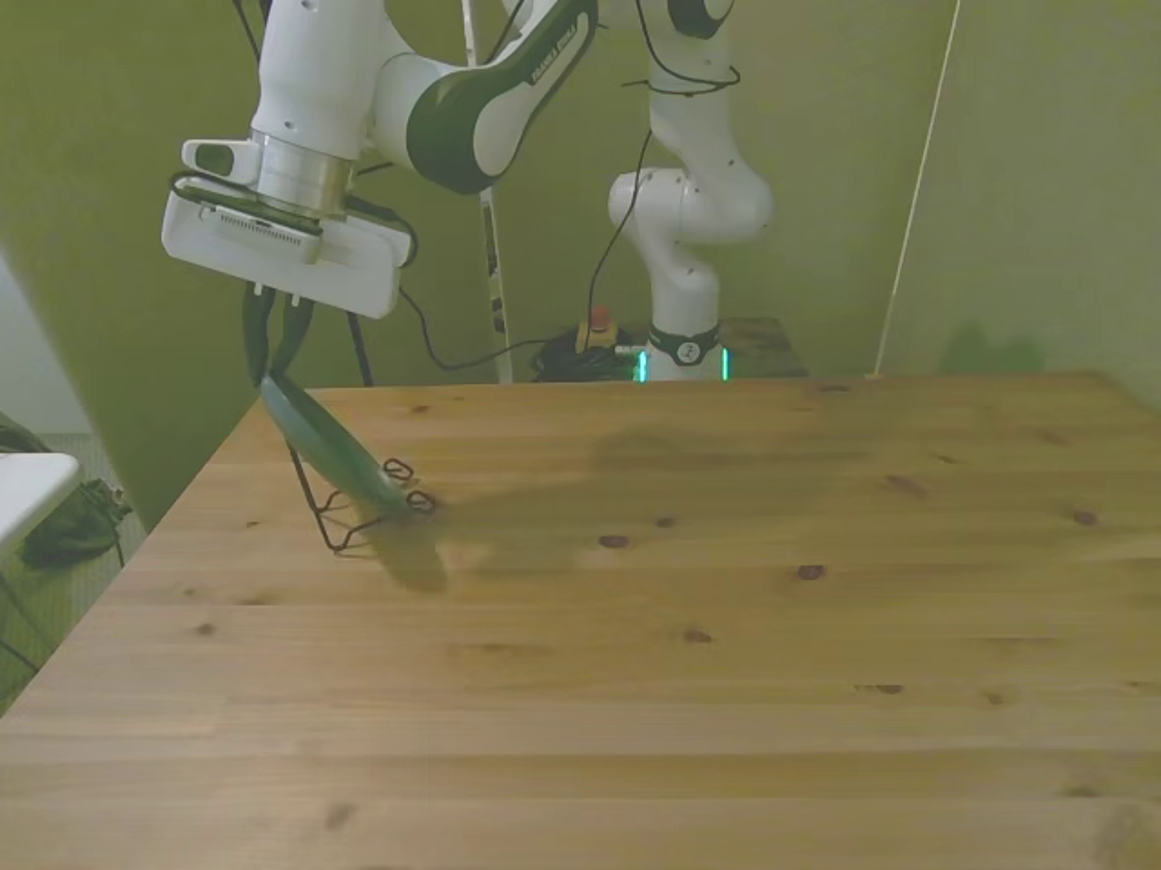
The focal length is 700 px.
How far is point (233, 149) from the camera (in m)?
0.565
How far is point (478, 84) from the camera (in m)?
0.568
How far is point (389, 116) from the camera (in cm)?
59.4
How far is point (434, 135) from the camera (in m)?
0.568
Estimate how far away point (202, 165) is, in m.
0.570
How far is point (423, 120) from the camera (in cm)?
57.0
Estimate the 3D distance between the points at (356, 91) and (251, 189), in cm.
12.2
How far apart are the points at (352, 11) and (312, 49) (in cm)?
4.2
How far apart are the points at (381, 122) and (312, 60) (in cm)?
7.7
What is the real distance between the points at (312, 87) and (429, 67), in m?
0.098
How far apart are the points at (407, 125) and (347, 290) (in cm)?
14.9
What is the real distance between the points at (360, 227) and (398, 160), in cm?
7.6
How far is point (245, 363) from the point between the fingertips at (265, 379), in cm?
2.5
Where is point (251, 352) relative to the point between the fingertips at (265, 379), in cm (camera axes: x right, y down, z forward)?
-0.4, -2.3, -2.1
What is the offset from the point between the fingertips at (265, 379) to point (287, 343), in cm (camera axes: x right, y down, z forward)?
3.0, -3.1, -2.3
